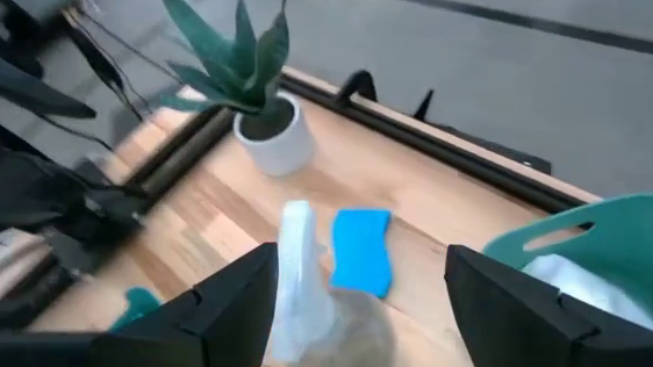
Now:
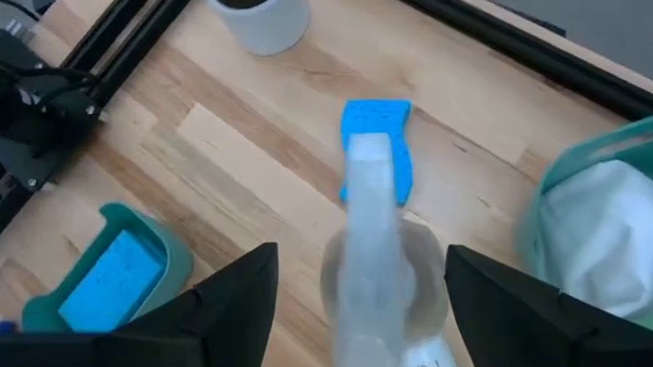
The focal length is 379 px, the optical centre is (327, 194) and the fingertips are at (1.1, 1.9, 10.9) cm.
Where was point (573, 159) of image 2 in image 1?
[508, 247]
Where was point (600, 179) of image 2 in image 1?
[542, 270]
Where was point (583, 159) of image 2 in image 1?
[520, 249]
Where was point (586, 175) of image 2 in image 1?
[530, 268]
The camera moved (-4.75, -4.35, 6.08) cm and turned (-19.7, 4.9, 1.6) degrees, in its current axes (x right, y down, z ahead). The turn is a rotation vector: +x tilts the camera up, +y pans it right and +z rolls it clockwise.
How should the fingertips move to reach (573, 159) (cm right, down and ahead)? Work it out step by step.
Match in image 1: (508, 247)
Lens distortion: small
With the camera's turn undone = (508, 247) rotated by (19.7, -4.9, -1.6) degrees = (471, 111)
Shift in x = 471 - 573 = -102 px
Pixels from centre = 471 - 327 = 144 px
Depth = (focal length * move right - pixels from centre * move ahead) / shift = (379 * (-4.75) - 144 * 6.08) / (-102) = (-1800.25 - 875.52) / (-102) = -2675.77 / (-102) = 26.2 cm
Right of the camera = (x - centre x) * depth / focal length = (573 - 327) * 26.2 / 379 = 17.0 cm
Down from the camera = (y - centre y) * depth / focal length = (159 - 194) * 26.2 / 379 = -2.4 cm
From the fingertips = (right, down, depth) - fingertips = (17.0, -2.4, 26.2) - (1.1, 1.9, 10.9) = (15.9, -4.3, 15.3) cm
Would closing now pinch that exact spot? no
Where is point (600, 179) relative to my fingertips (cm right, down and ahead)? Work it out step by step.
Match in image 1: (542, 270)
Lens distortion: small
With the camera's turn undone = (542, 270) rotated by (19.7, -4.9, -1.6) degrees = (500, 132)
Shift in x = 500 - 600 = -100 px
Pixels from centre = 500 - 327 = 173 px
Depth = (focal length * move right - pixels from centre * move ahead) / shift = (379 * (-4.75) - 173 * 6.08) / (-100) = (-1800.25 - 1051.84) / (-100) = -2852.09 / (-100) = 28.5 cm
Right of the camera: about 20.7 cm
Down from the camera: about -1.2 cm
From the fingertips = (right, down, depth) - fingertips = (20.7, -1.2, 28.5) - (1.1, 1.9, 10.9) = (19.6, -3.1, 17.6) cm
Would closing now pinch that exact spot? no
